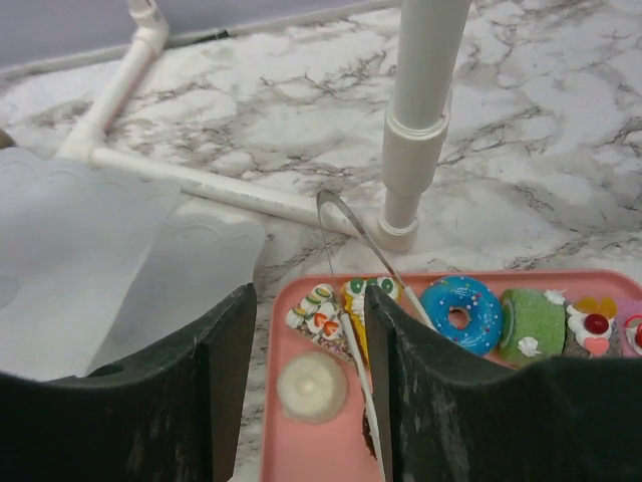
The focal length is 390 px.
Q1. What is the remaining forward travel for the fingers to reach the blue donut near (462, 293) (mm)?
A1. About 86 mm.

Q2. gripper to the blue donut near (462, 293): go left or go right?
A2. Right.

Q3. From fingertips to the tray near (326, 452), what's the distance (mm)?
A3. About 211 mm.

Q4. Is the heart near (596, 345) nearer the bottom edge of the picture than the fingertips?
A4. Yes.

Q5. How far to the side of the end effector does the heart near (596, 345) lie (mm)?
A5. Right by 188 mm.

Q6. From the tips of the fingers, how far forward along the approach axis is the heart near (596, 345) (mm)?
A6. About 33 mm.

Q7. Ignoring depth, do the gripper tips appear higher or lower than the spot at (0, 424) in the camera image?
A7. Higher.

